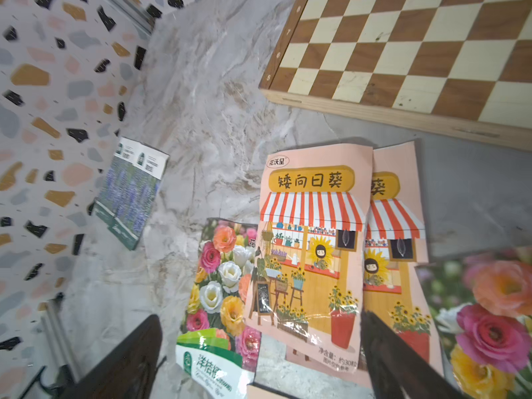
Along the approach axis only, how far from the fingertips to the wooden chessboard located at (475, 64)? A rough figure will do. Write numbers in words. Eleven centimetres.
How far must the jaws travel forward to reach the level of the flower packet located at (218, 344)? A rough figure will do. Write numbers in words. Nine centimetres.
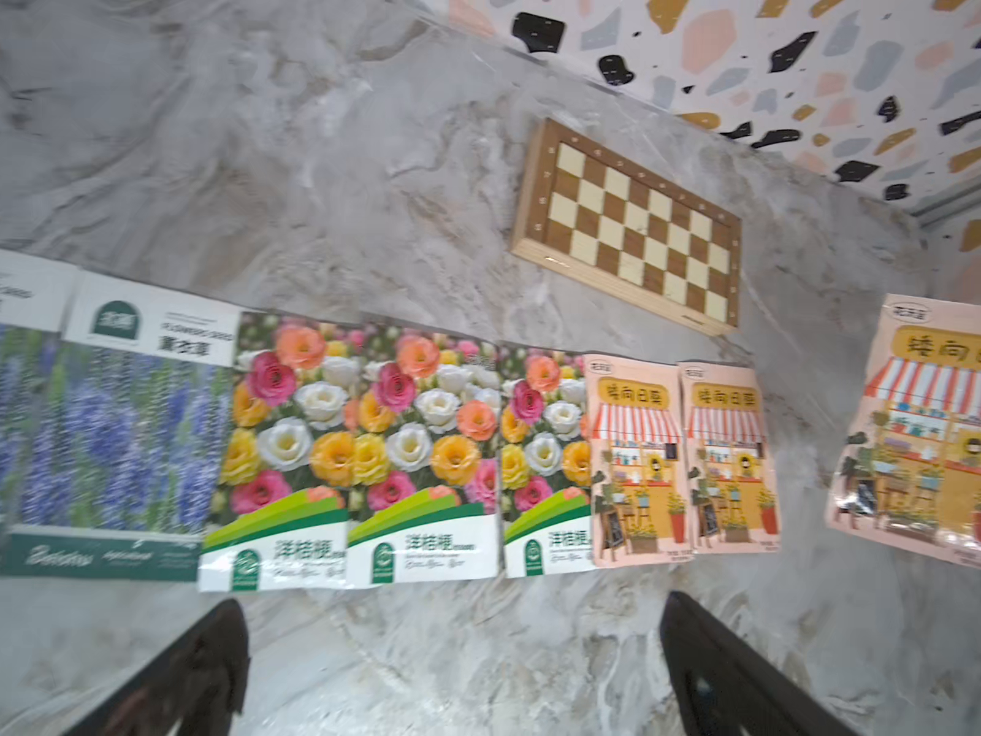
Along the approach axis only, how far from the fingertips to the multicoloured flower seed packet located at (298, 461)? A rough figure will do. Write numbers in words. Seventeen centimetres.
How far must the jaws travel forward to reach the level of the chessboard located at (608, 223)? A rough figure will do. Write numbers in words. Thirty-four centimetres.
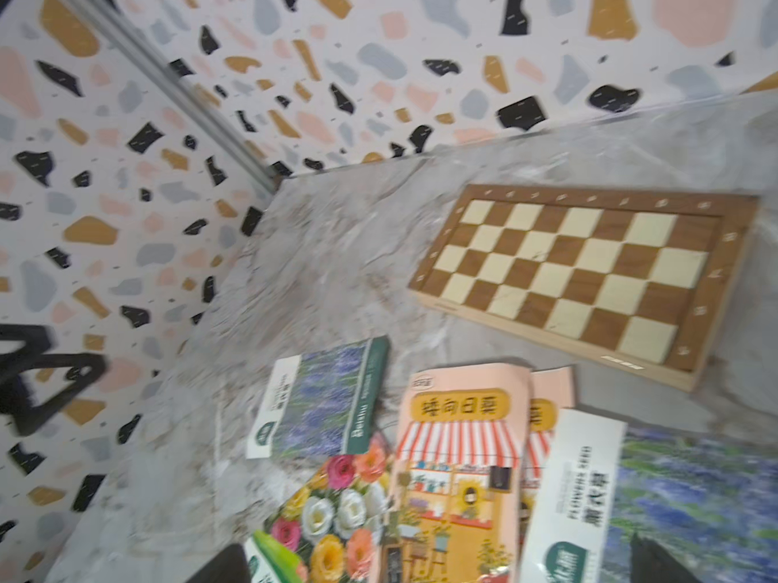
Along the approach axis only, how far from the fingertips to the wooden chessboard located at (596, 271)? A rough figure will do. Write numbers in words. Twenty centimetres.
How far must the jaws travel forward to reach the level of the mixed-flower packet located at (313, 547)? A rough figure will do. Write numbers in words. Fifteen centimetres.
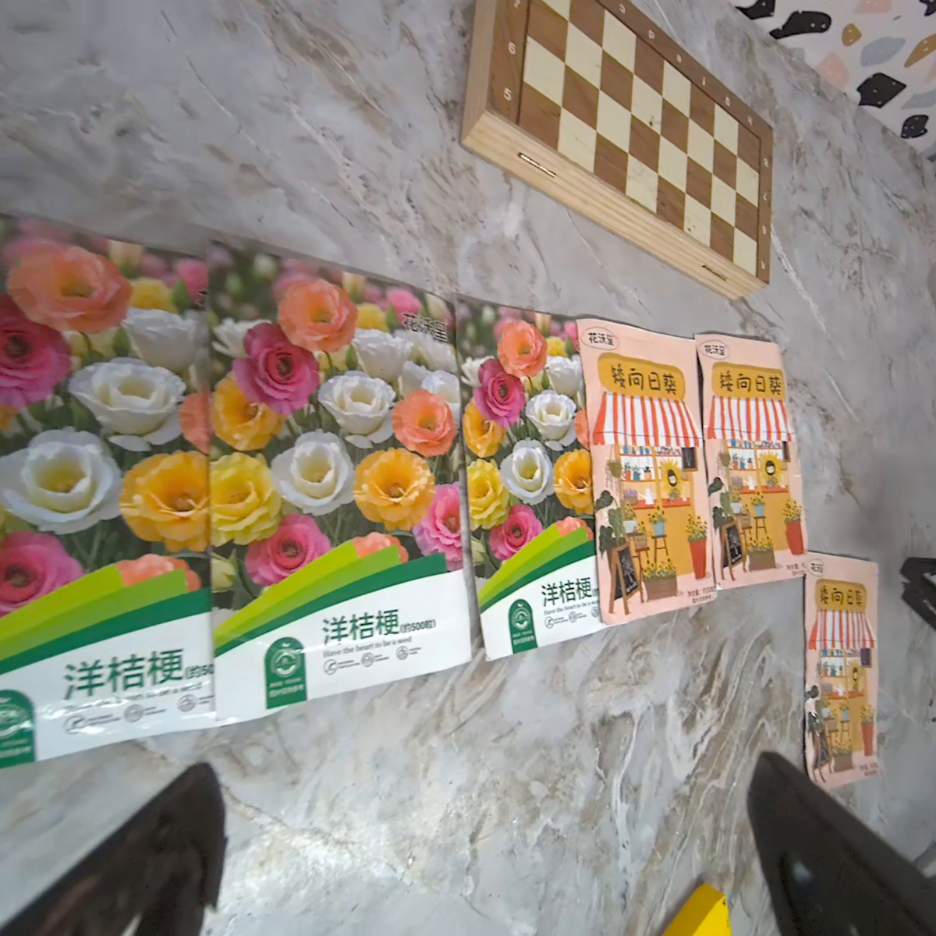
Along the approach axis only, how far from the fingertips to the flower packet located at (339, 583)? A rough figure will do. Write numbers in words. Twelve centimetres.
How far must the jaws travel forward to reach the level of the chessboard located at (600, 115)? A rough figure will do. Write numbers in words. Thirty centimetres.
